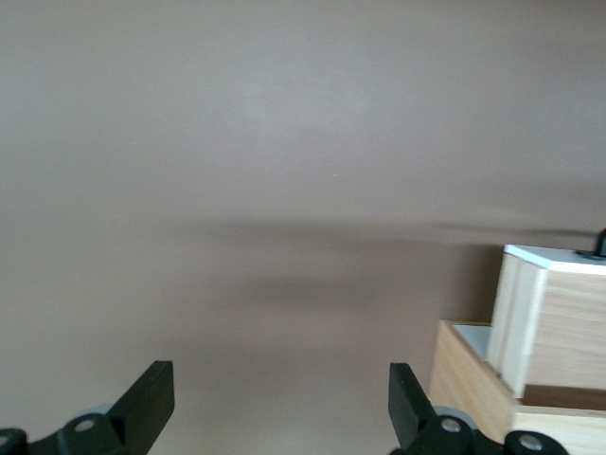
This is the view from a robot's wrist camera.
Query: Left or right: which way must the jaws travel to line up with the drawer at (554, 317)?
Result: Right.
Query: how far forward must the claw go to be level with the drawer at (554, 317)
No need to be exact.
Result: Approximately 20 cm.
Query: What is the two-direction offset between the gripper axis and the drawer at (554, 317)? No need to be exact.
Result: Right 26 cm and down 4 cm.
